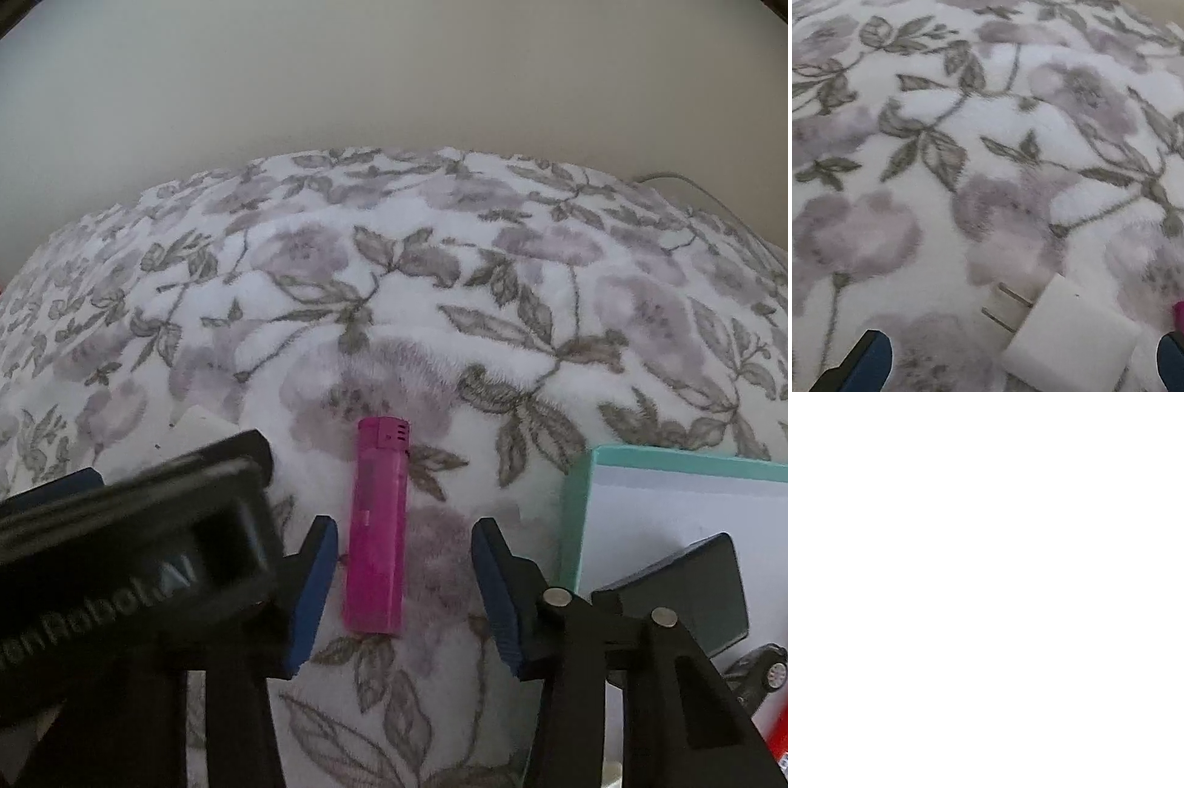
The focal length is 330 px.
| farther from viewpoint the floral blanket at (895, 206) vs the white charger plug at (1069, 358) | The floral blanket. |
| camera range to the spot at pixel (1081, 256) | 14.7 centimeters. |
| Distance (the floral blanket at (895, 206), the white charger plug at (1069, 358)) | 10.4 centimeters. |
